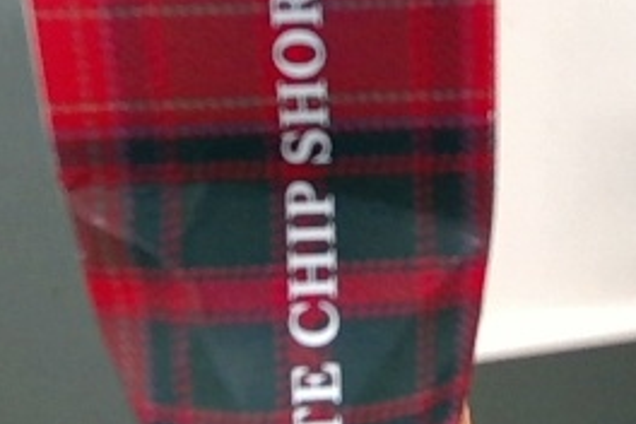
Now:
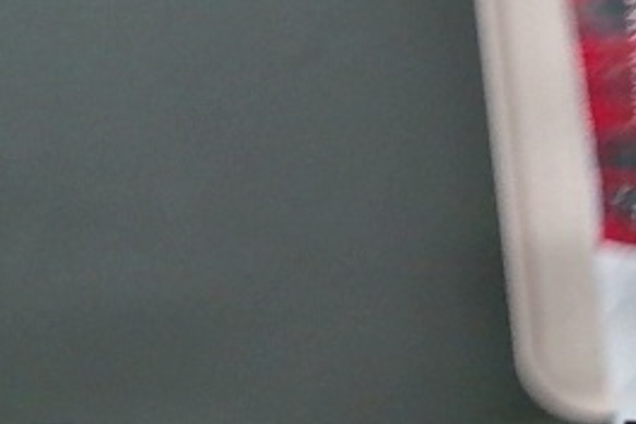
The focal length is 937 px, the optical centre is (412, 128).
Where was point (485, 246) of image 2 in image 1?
hidden
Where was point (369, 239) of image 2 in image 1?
hidden
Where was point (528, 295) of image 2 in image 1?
hidden
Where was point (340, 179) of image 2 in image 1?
hidden
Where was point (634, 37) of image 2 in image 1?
out of view
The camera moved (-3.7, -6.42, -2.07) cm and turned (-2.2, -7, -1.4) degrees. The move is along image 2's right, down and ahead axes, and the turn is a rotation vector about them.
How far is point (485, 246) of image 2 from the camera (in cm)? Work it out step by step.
Match in image 1: hidden, so can't triangulate
Depth ≈ 39.2 cm
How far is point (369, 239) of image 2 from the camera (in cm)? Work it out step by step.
Match in image 1: hidden, so can't triangulate
Depth ≈ 39.5 cm
